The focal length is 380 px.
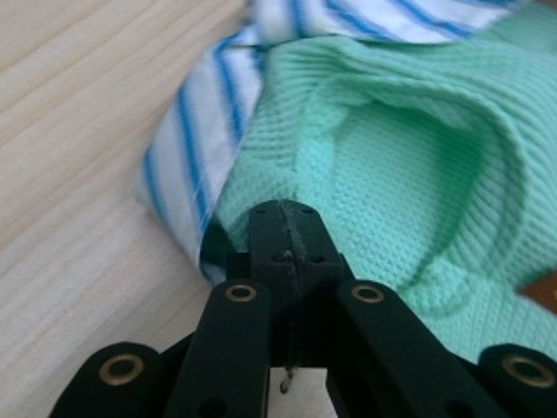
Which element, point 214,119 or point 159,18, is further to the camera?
point 159,18

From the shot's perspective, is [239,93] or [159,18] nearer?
[239,93]

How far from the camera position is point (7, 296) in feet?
0.339

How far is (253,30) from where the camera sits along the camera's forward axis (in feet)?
0.413

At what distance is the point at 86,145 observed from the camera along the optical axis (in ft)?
0.397

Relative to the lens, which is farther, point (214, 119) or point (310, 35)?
point (310, 35)

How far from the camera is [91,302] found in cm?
10.6

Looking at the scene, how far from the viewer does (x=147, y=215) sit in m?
0.116

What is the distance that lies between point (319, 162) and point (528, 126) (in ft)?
0.179

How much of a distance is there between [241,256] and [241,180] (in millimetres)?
27

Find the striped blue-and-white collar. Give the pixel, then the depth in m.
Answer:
[197, 131], 0.104 m

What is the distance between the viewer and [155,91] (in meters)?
0.130

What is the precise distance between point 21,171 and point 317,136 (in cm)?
9.5

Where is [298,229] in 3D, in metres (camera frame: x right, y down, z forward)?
(0.005, 0.005, 0.090)

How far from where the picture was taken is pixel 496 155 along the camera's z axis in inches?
4.16

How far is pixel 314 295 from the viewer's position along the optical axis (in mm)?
78

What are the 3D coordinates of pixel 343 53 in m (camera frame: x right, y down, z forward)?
(0.021, -0.051, 0.126)

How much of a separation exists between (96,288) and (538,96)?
0.438ft
